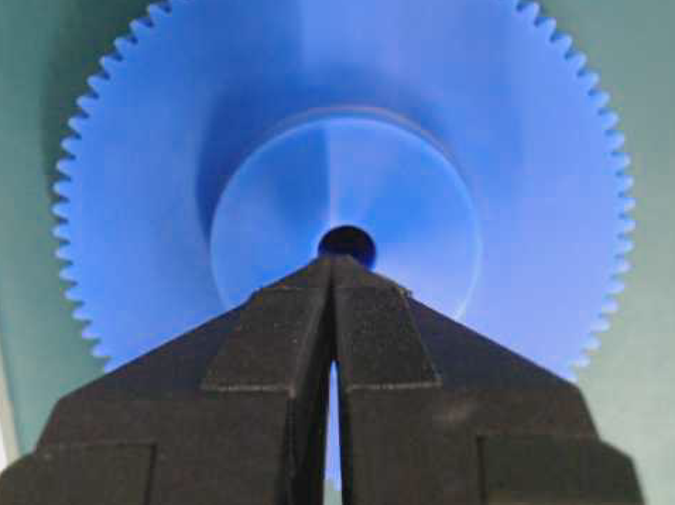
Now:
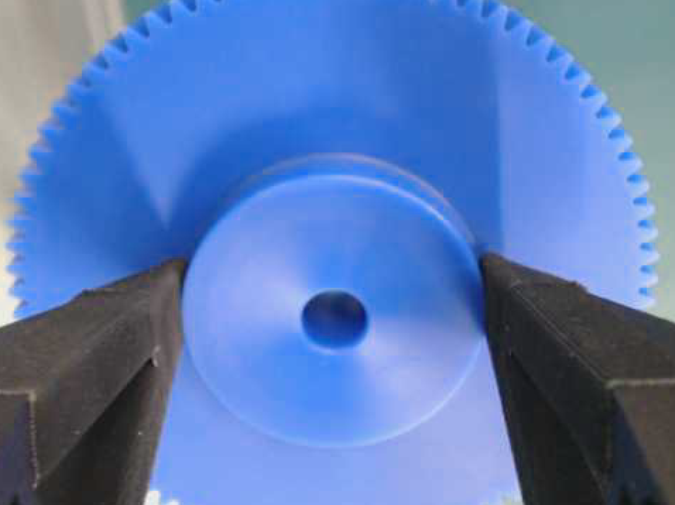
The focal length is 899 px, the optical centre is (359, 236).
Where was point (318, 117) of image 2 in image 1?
out of view
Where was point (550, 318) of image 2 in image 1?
on the gripper
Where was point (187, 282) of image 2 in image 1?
moved
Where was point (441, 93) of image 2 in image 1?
out of view
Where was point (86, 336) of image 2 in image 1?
on the gripper
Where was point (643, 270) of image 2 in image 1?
moved
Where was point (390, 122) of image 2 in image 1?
out of view
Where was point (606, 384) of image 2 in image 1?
on the gripper
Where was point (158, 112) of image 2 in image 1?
out of view
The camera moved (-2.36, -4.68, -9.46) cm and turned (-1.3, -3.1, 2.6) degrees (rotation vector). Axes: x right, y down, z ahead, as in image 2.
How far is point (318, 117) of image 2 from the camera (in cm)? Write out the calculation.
Same point in image 1: out of view, so can't triangulate
Depth by eye ~ 15.8 cm
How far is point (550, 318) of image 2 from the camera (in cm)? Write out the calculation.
Same point in image 1: it moves with the camera, so can't triangulate
Depth by eye ~ 12.0 cm
